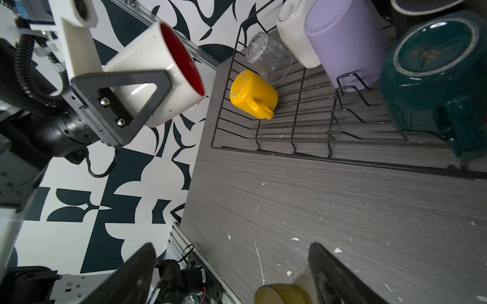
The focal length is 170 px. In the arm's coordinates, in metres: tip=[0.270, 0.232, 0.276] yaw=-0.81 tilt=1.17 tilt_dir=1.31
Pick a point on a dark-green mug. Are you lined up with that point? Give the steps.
Dark-green mug: at (433, 77)
Going straight down, the gripper lands at: (378, 245)
Error right in the picture ≈ 0.105 m
Error up in the picture ≈ 0.119 m
Picture right, in the arm's axes = (cos(yaw), sin(yaw)) = (cos(-0.81), sin(-0.81)) = (0.689, -0.724)
Picture up, in the arm's axes = (-sin(yaw), cos(yaw)) = (0.724, 0.689)
Move = error right * picture right + error up * picture up = 0.105 * (0.689, -0.724) + 0.119 * (0.724, 0.689) = (0.159, 0.006) m
Target = tip + move = (0.270, 0.232) + (0.159, 0.006) = (0.429, 0.238) m
Distance to move = sqrt(0.159^2 + 0.006^2) = 0.159 m
Lined up (within 0.02 m)? 0.159 >= 0.02, so no
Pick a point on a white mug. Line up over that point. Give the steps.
White mug: at (156, 51)
Going straight down, the gripper lands at: (378, 245)
Error right in the picture ≈ -0.046 m
Error up in the picture ≈ 0.154 m
Picture right, in the arm's axes = (cos(yaw), sin(yaw)) = (cos(-0.81), sin(-0.81)) = (0.689, -0.724)
Picture up, in the arm's axes = (-sin(yaw), cos(yaw)) = (0.724, 0.689)
Move = error right * picture right + error up * picture up = -0.046 * (0.689, -0.724) + 0.154 * (0.724, 0.689) = (0.080, 0.139) m
Target = tip + move = (0.270, 0.232) + (0.080, 0.139) = (0.350, 0.371) m
Distance to move = sqrt(0.080^2 + 0.139^2) = 0.160 m
Lined up to begin with (within 0.02 m)? 0.160 >= 0.02, so no
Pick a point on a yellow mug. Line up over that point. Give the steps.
Yellow mug: at (252, 94)
Going straight down, the gripper lands at: (378, 245)
Error right in the picture ≈ -0.113 m
Error up in the picture ≈ 0.269 m
Picture right, in the arm's axes = (cos(yaw), sin(yaw)) = (cos(-0.81), sin(-0.81)) = (0.689, -0.724)
Picture up, in the arm's axes = (-sin(yaw), cos(yaw)) = (0.724, 0.689)
Move = error right * picture right + error up * picture up = -0.113 * (0.689, -0.724) + 0.269 * (0.724, 0.689) = (0.117, 0.267) m
Target = tip + move = (0.270, 0.232) + (0.117, 0.267) = (0.387, 0.499) m
Distance to move = sqrt(0.117^2 + 0.267^2) = 0.292 m
Lined up to begin with (within 0.02 m)? 0.292 >= 0.02, so no
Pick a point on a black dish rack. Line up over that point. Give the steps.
Black dish rack: at (328, 124)
Going straight down, the gripper lands at: (378, 245)
Error right in the picture ≈ -0.015 m
Error up in the picture ≈ 0.188 m
Picture right, in the arm's axes = (cos(yaw), sin(yaw)) = (cos(-0.81), sin(-0.81)) = (0.689, -0.724)
Picture up, in the arm's axes = (-sin(yaw), cos(yaw)) = (0.724, 0.689)
Move = error right * picture right + error up * picture up = -0.015 * (0.689, -0.724) + 0.188 * (0.724, 0.689) = (0.126, 0.140) m
Target = tip + move = (0.270, 0.232) + (0.126, 0.140) = (0.396, 0.372) m
Distance to move = sqrt(0.126^2 + 0.140^2) = 0.188 m
Lined up to begin with (within 0.02 m)? 0.188 >= 0.02, so no
